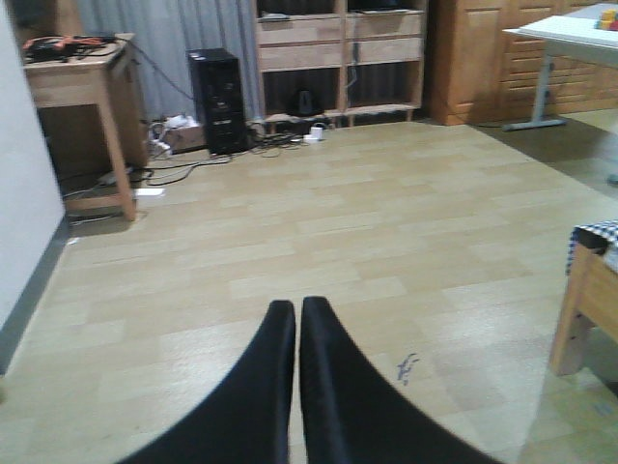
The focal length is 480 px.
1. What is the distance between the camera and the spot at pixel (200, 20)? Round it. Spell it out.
Eleven feet
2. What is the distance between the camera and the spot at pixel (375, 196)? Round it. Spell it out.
Eight feet
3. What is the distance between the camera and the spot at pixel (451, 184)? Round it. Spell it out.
Eight feet
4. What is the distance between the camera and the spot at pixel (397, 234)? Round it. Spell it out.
Seven feet
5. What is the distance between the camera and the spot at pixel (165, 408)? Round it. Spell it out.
Four feet
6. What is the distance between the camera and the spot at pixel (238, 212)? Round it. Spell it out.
Eight feet
